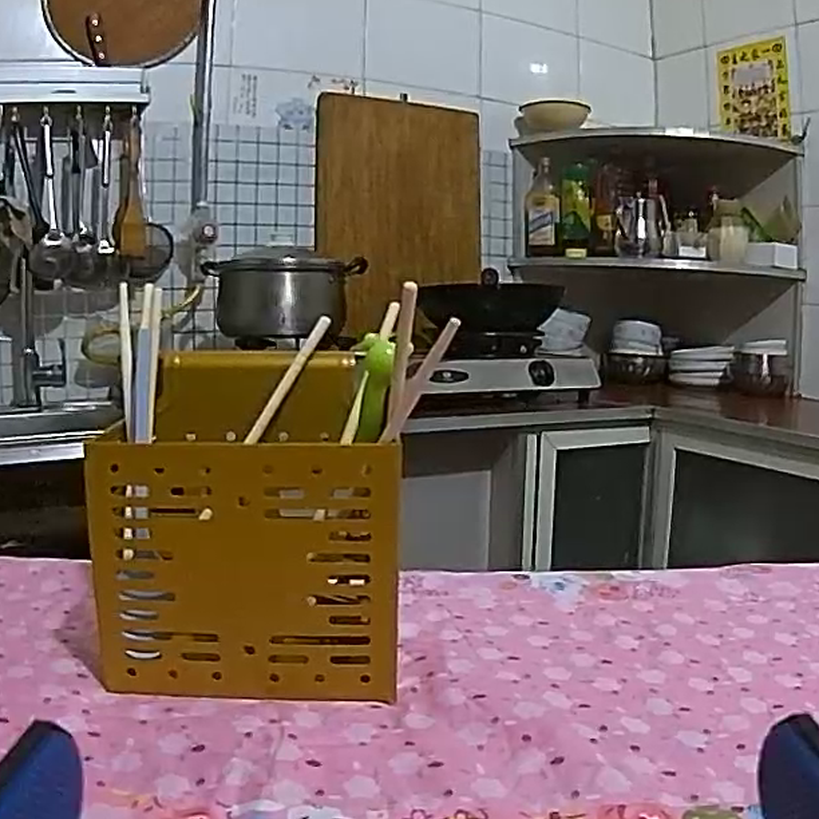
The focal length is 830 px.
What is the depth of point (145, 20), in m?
1.509
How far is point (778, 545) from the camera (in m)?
1.387
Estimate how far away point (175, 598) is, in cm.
38.7
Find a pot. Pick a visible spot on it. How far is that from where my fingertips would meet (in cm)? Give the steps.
Where the fingertips would meet: pixel (422, 708), depth ≈ 12.9 cm
Pot: pixel (276, 292), depth ≈ 142.5 cm
Ahead = object depth − fingertip depth = 142.5 − 12.9 = 129.6 cm
Right of the fingertips ≈ -24.7 cm
Down from the fingertips ≈ -37.0 cm
Total distance = √(ahead² + right² + down²) = √(129.6² + (-24.7)² + (-37.0)²) = 137.0 cm
